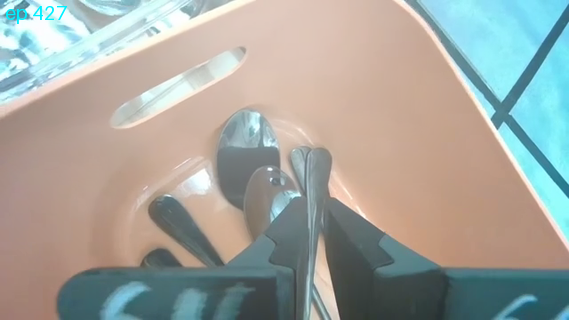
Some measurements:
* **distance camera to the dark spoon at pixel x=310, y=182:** 209 millimeters
